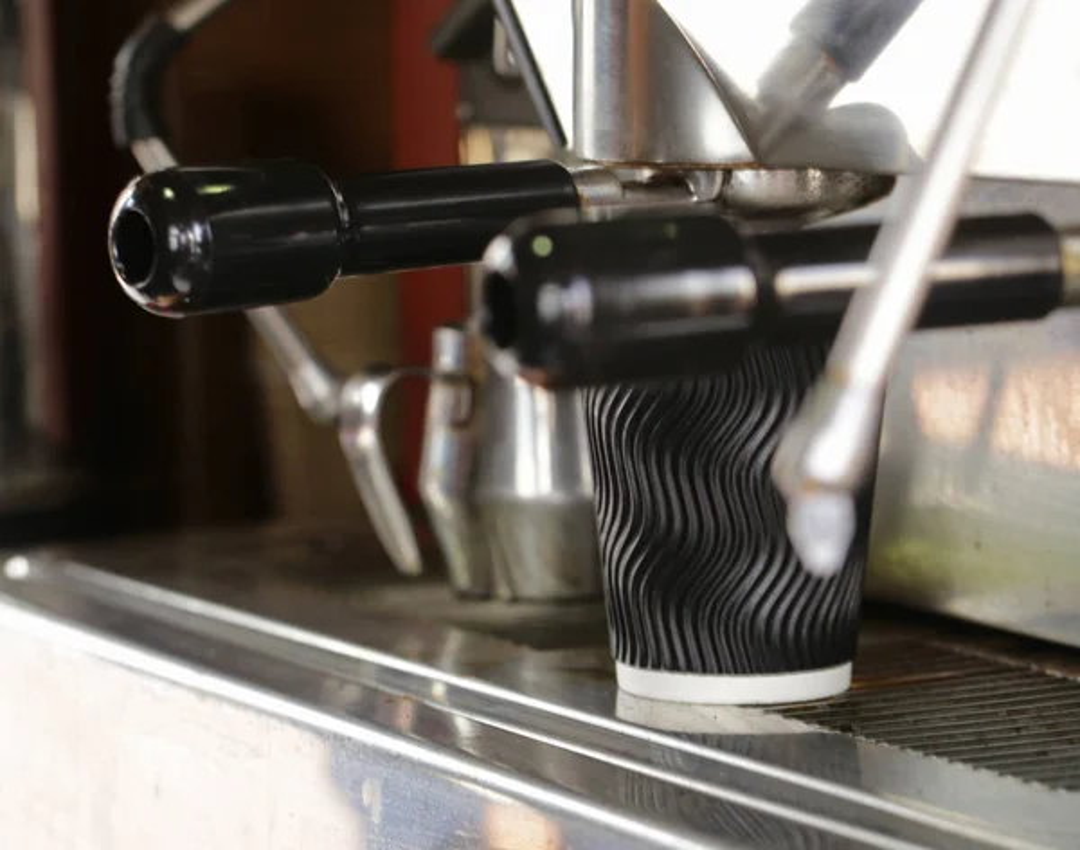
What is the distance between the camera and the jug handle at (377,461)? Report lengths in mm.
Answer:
900 millimeters
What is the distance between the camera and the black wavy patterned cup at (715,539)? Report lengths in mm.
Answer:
704 millimeters
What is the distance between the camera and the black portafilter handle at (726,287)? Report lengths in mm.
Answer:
549 millimeters
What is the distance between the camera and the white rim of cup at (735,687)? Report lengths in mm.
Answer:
711 millimeters
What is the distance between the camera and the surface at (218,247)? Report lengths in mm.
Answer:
621 millimeters
